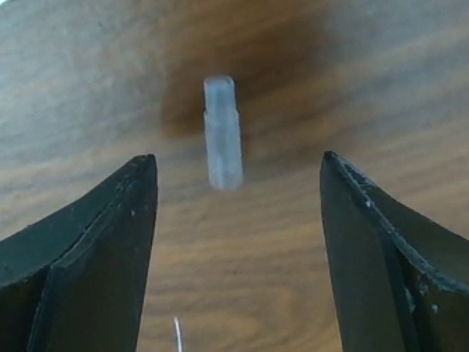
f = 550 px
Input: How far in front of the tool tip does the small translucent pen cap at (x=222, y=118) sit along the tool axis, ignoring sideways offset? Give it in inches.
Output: Around 0.5in forward.
